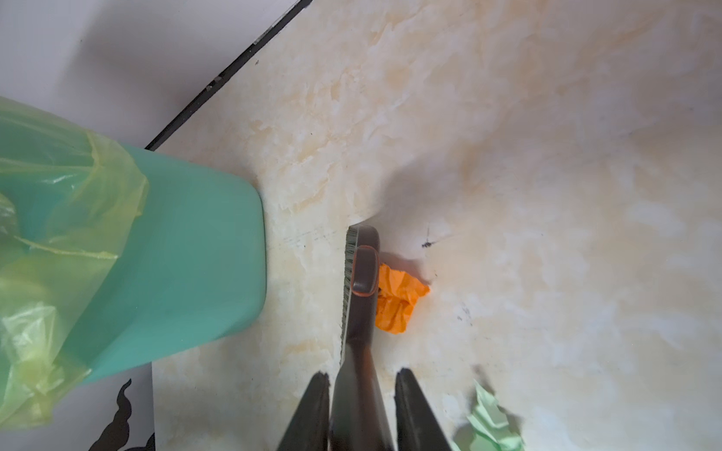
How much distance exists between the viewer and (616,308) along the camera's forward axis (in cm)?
17.7

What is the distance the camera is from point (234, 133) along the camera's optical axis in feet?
1.349

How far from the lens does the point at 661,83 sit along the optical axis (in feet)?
0.556

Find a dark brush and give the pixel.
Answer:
[359, 288]

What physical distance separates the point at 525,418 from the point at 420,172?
184 mm

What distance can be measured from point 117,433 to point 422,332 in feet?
1.965

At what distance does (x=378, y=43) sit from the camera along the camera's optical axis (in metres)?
0.283

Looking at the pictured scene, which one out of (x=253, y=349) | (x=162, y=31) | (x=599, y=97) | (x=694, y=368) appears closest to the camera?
(x=694, y=368)

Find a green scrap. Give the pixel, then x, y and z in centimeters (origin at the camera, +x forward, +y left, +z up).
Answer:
(494,437), at (21.0, -9.5, -14.1)

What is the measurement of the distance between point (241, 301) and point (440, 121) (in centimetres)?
26.4

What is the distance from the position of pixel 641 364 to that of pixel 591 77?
6.56 inches

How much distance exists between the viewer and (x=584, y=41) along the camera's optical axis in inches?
7.52

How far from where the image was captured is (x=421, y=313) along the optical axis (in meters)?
0.245

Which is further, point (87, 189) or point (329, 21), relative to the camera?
point (329, 21)

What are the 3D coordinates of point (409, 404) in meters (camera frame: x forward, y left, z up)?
(0.076, -0.013, -0.043)

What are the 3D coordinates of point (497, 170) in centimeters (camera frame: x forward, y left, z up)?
(21.7, -10.2, 3.9)

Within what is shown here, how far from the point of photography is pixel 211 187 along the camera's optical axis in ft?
0.999

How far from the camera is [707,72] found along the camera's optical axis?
6.28 inches

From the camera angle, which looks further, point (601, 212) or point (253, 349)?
point (253, 349)
